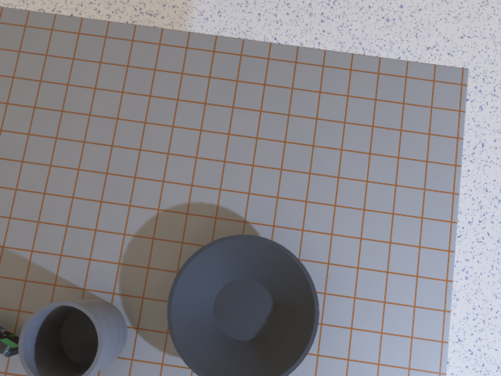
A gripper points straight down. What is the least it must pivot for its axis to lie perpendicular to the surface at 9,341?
89°
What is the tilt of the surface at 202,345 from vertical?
50°
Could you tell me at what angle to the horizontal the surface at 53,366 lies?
90°
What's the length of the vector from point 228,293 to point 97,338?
5.9 in
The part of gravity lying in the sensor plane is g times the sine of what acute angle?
10°
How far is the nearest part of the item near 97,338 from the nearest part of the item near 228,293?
2.0 in
